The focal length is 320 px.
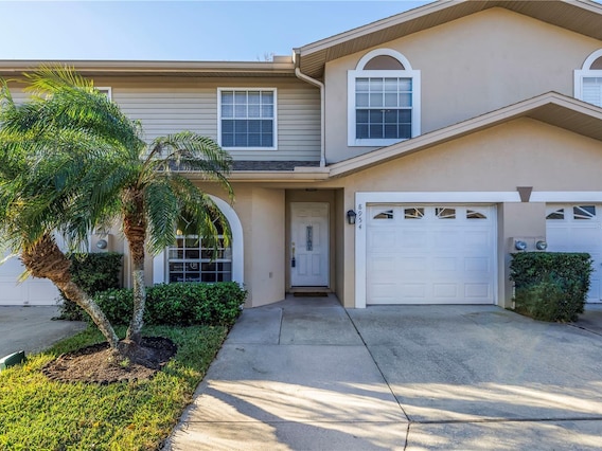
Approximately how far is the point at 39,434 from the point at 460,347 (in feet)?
18.2

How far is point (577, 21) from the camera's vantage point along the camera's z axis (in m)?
8.08

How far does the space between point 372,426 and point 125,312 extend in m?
4.94

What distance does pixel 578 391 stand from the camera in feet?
13.0

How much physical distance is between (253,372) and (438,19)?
897 cm

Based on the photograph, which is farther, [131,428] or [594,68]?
[594,68]

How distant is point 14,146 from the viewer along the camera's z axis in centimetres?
373

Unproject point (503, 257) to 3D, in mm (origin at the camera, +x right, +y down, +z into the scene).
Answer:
(4801, 764, 7658)

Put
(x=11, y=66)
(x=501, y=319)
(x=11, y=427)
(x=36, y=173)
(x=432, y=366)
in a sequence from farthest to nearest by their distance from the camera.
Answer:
(x=11, y=66) > (x=501, y=319) > (x=432, y=366) > (x=36, y=173) > (x=11, y=427)

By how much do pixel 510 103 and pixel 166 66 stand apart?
28.9 ft

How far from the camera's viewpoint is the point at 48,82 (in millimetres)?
4028

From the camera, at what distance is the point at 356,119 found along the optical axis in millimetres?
8186

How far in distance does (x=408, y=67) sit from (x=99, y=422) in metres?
9.15

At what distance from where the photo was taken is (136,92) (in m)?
8.71

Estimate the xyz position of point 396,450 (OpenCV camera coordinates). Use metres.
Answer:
(0.87, 2.05, 2.92)

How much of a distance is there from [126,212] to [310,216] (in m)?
5.96

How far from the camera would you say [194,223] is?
5161 mm

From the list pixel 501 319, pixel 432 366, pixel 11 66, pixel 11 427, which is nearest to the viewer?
pixel 11 427

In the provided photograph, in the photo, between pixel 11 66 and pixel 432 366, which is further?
pixel 11 66

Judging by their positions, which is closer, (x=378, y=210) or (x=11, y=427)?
(x=11, y=427)

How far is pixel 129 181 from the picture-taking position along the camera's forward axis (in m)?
4.11

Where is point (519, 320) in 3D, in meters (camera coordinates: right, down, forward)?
(4.54, 1.97, 6.73)

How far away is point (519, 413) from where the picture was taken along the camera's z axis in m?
3.49
